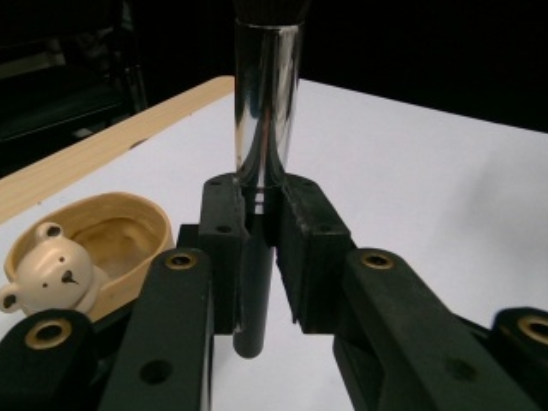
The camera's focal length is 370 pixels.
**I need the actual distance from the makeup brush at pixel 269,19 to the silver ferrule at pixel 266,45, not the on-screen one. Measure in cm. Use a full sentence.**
The distance of the makeup brush at pixel 269,19 from the silver ferrule at pixel 266,45 is about 0.5 cm.

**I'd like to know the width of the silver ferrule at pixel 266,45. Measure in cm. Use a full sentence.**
Edge to edge, the silver ferrule at pixel 266,45 spans 1.3 cm.

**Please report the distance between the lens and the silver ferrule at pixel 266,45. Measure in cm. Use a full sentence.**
In this image, the depth of the silver ferrule at pixel 266,45 is roughly 7.5 cm.

